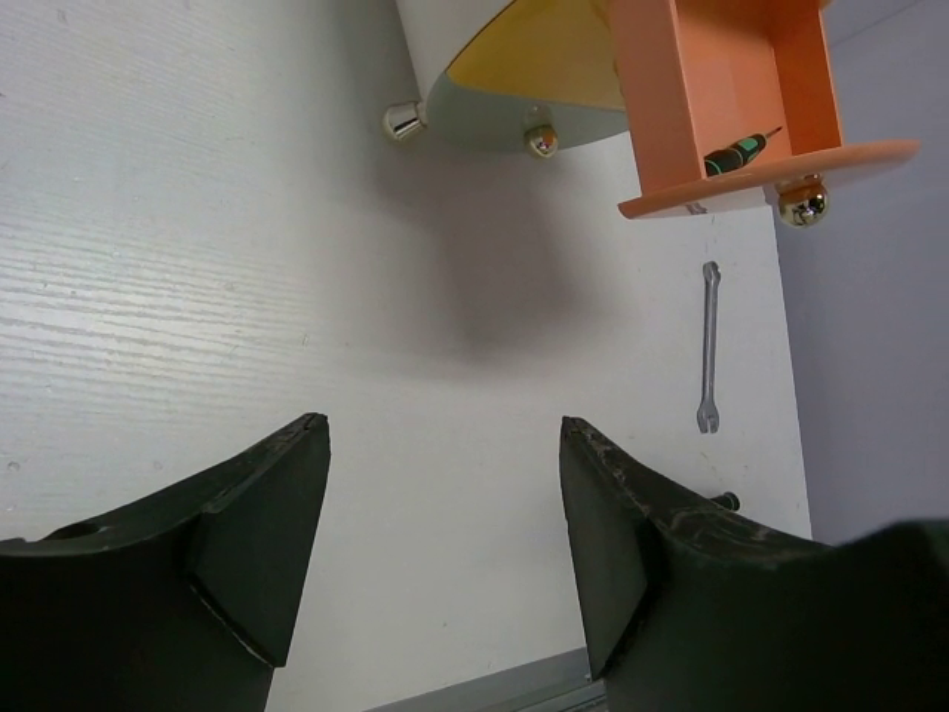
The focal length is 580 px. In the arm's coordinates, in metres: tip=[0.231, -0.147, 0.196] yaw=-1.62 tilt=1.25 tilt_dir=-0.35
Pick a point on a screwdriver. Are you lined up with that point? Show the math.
Screwdriver: at (743, 152)
Going straight down, the gripper lands at: (209, 465)
Gap right in the image ~ 0.177 m
Gap up in the image ~ 0.151 m
Image right, in the arm's axes = (cos(yaw), sin(yaw)) = (cos(-1.62), sin(-1.62)) = (-0.049, -0.999)
Image up, in the arm's axes = (-sin(yaw), cos(yaw)) = (0.999, -0.049)
Move = gap right * image right + gap up * image up = 0.177 * (-0.049, -0.999) + 0.151 * (0.999, -0.049) = (0.142, -0.184) m
New position = tip + move = (0.231, -0.147) + (0.142, -0.184) = (0.373, -0.331) m
Length of the move = sqrt(0.142**2 + (-0.184)**2) = 0.232 m
Lined up (within 0.02 m)? 0.232 >= 0.02, so no
